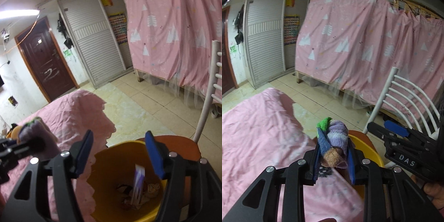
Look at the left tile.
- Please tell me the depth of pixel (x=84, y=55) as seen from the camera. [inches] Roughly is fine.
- Approximately 69 in
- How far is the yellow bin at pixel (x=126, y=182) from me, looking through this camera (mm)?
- Approximately 366 mm
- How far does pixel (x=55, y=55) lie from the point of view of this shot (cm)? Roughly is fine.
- Approximately 205 cm
